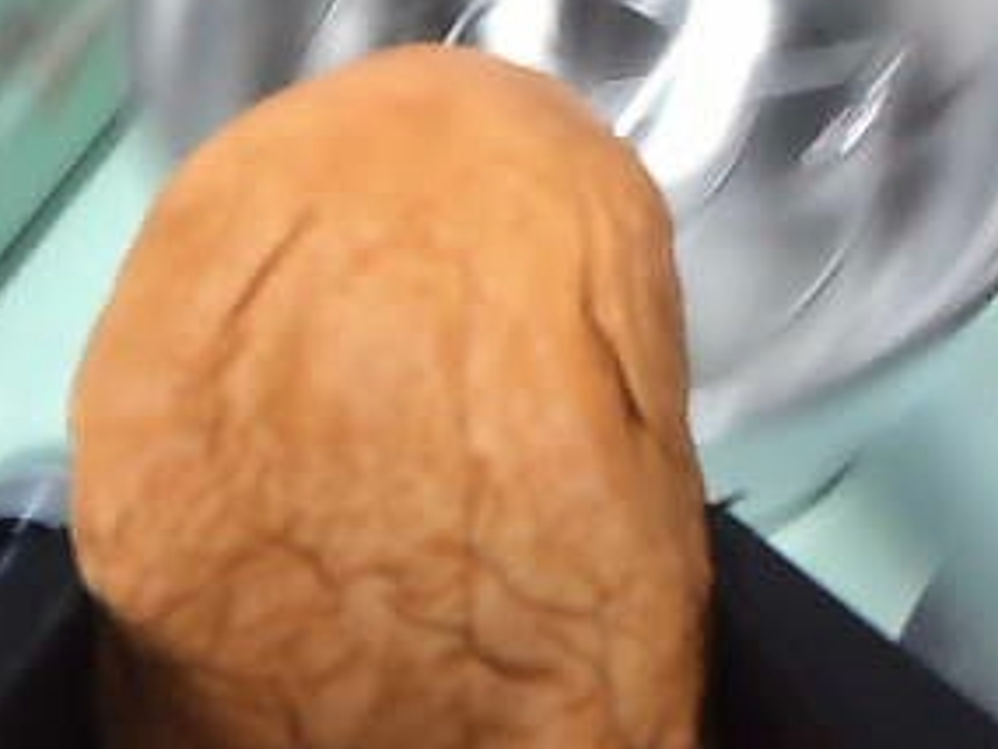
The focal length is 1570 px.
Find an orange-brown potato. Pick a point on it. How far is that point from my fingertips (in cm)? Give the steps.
Where the fingertips would meet: at (408, 566), depth ≈ 12.3 cm
Orange-brown potato: at (393, 544), depth ≈ 10.4 cm
Forward = object depth − fingertip depth = 10.4 − 12.3 = -1.9 cm
Right of the fingertips ≈ -0.1 cm
Down from the fingertips ≈ -0.6 cm
Straight-line distance = √(forward² + right² + down²) = √((-1.9)² + (-0.1)² + (-0.6)²) = 2.0 cm
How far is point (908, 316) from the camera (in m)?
0.22
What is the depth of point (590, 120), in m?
0.12
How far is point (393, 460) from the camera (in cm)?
10.5
